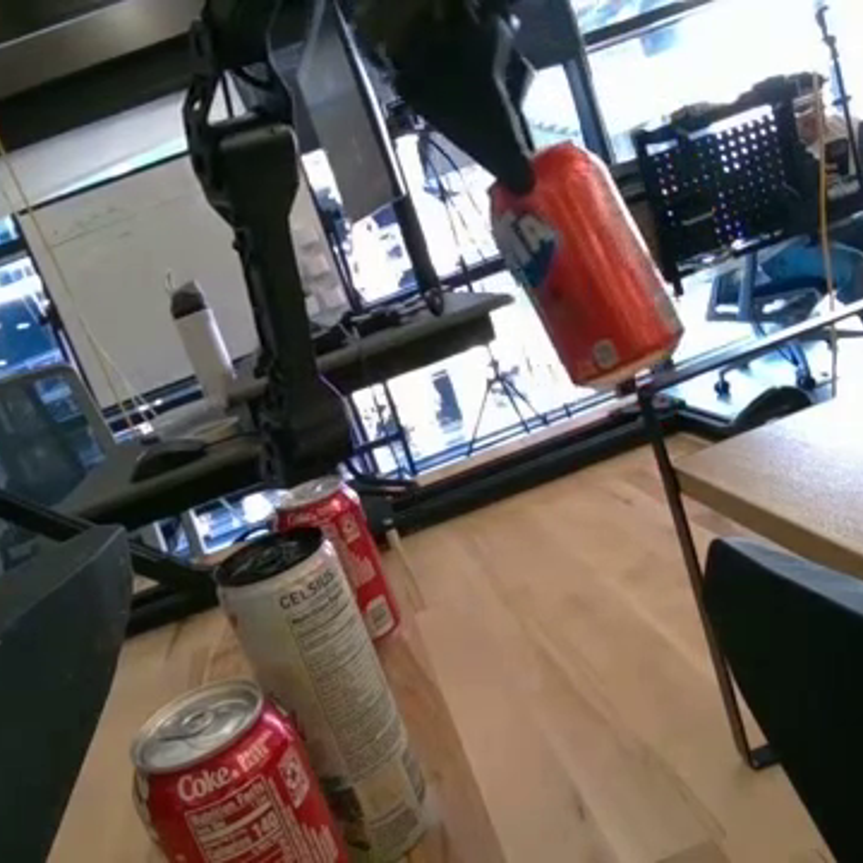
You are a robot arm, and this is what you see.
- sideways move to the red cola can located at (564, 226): right 0.087 meters
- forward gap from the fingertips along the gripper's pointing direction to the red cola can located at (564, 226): 0.301 meters
